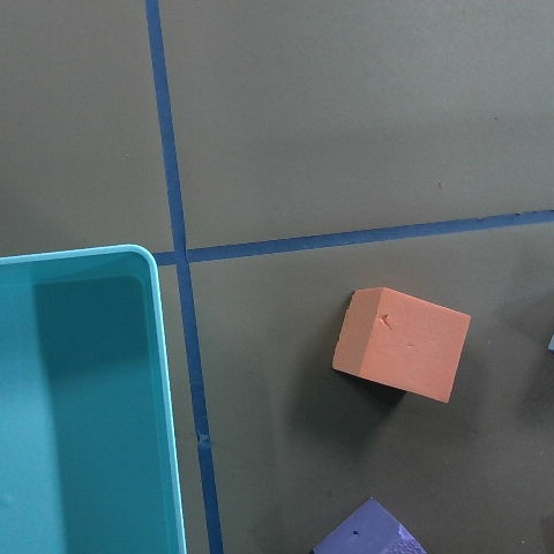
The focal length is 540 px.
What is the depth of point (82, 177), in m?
0.395
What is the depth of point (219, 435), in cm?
39.5
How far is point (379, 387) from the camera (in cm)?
40.7
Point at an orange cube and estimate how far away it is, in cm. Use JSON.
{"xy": [401, 341], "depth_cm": 35.1}
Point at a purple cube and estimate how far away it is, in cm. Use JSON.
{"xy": [369, 531], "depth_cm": 37.2}
